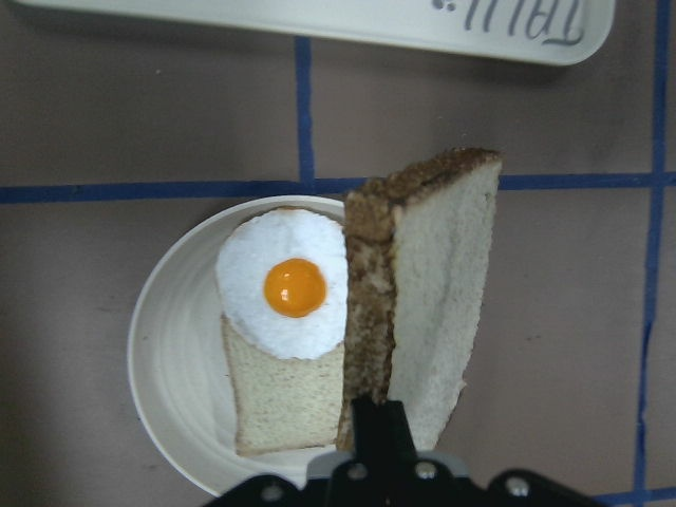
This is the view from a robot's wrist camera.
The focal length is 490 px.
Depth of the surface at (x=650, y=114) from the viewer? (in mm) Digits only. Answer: 335
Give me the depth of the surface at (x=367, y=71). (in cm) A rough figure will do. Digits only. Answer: 31
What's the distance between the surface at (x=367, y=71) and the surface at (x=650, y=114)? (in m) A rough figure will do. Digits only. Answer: 0.20
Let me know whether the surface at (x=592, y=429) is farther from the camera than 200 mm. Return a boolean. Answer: true
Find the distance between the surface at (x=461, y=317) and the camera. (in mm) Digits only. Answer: 209
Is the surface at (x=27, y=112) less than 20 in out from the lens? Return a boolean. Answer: true
